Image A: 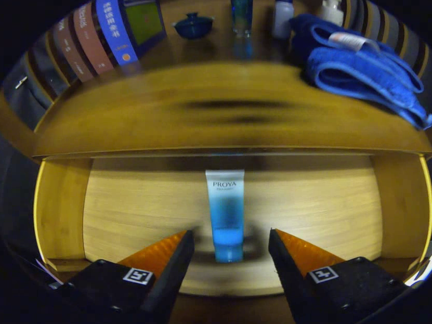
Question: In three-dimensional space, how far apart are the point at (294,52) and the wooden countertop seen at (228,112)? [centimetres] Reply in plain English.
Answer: Close to 18.0 cm.

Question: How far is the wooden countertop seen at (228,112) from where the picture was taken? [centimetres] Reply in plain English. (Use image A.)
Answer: I'd estimate 10.4 cm.

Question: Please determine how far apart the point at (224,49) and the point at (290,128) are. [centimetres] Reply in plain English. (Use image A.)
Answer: Around 17.0 cm, point to point.

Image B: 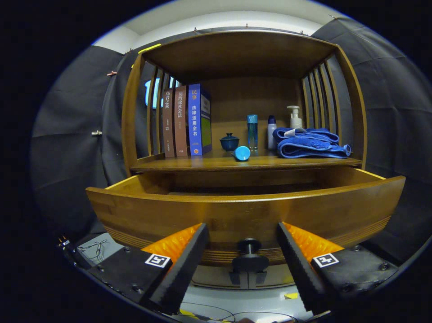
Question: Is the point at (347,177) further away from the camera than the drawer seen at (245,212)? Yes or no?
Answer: yes

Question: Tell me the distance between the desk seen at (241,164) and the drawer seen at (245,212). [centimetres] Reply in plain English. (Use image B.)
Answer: Roughly 15.4 cm.

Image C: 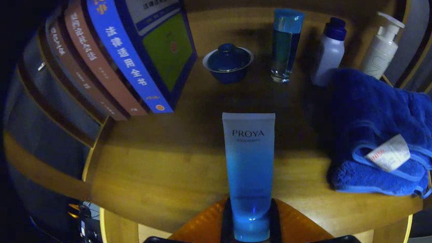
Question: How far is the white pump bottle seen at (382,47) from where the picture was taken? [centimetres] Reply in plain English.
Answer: 13.3 cm or so.

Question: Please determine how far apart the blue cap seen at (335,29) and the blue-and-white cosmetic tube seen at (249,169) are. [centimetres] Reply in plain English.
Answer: It comes to 22.1 cm.

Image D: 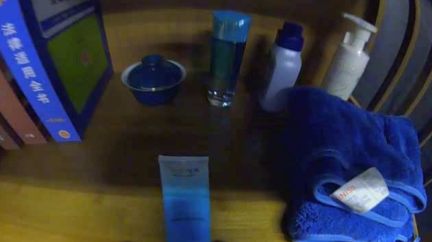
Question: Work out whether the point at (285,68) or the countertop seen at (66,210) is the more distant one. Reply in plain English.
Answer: That would be the point at (285,68).

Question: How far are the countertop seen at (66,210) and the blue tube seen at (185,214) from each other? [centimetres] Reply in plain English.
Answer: I get 11.5 cm.

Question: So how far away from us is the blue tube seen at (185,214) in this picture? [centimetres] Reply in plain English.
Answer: About 16.0 cm.

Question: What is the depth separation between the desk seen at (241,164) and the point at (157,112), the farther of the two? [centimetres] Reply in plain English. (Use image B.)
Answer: The point at (157,112) is 15.4 cm farther back.

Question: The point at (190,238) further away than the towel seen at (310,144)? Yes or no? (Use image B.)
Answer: no

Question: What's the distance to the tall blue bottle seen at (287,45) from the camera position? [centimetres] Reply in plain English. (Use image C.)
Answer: Looks like 18.8 cm.

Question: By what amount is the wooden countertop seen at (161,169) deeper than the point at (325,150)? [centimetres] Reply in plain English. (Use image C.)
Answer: 3.1 cm, approximately.

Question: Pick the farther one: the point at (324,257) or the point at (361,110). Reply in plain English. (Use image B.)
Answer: The point at (361,110) is the more distant one.

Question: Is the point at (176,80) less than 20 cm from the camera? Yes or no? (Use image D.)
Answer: no

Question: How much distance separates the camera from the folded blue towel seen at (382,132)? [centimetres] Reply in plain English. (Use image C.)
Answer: Close to 10.5 cm.

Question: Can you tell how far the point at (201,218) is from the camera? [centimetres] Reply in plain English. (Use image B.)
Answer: Looks like 14.2 cm.

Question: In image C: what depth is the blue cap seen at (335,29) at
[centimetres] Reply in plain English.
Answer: It's 14.8 cm away.

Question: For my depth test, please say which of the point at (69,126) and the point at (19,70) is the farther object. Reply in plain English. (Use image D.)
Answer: the point at (69,126)

